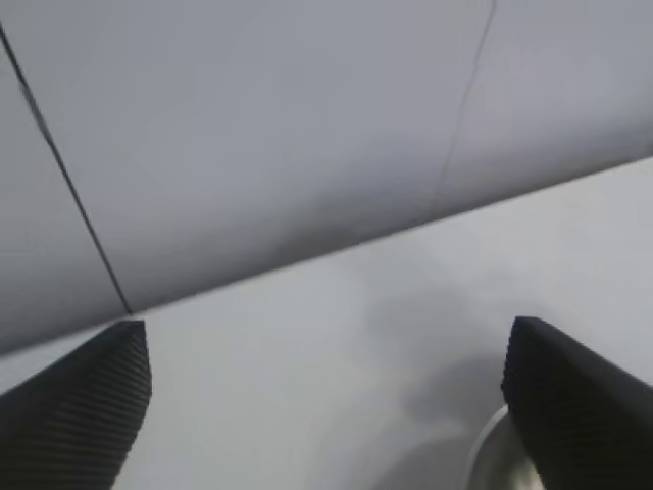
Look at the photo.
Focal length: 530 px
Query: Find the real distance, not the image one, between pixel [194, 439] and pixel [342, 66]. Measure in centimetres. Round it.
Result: 35 centimetres
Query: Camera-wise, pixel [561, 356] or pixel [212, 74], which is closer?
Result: pixel [561, 356]
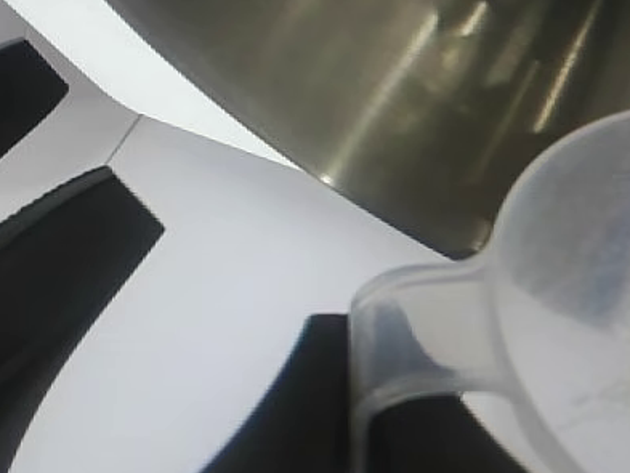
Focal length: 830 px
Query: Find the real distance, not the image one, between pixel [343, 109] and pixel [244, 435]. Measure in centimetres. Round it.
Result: 14 centimetres
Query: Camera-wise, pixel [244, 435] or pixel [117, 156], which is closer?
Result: pixel [244, 435]
